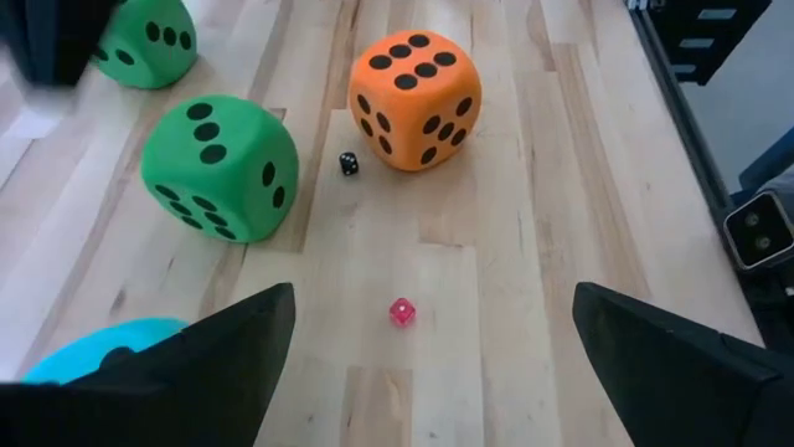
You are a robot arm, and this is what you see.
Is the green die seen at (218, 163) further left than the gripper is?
Yes.
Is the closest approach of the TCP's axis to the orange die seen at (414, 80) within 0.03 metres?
No.
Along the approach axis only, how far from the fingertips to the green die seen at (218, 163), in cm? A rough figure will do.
The green die seen at (218, 163) is 15 centimetres ahead.
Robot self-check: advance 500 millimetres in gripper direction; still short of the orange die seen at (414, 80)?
No.
